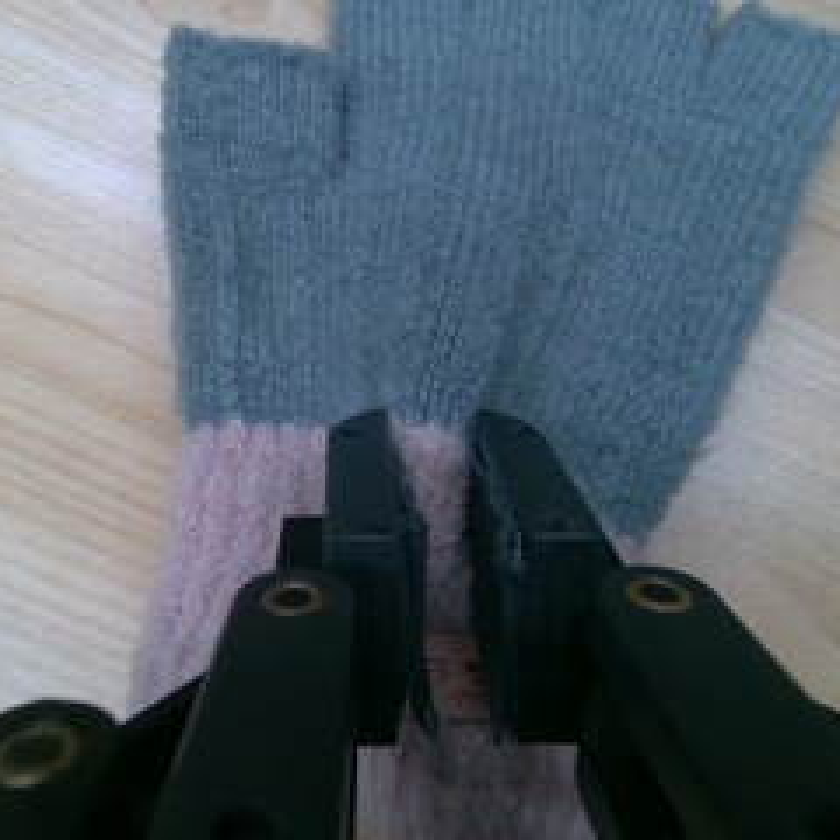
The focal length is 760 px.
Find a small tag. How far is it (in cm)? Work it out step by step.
Location: (453, 666)
Edges: (449, 634), (464, 720)
Size in pixels = √((464 − 449)² + (720 − 634)²) = 87 px
Actual size ≈ 1.0 cm
Depth = focal length × actual size ÷ size in pixels = 760 × 1.0 ÷ 87 = 8.7 cm
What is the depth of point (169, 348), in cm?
13.7
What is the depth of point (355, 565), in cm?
7.5
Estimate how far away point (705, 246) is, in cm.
12.4
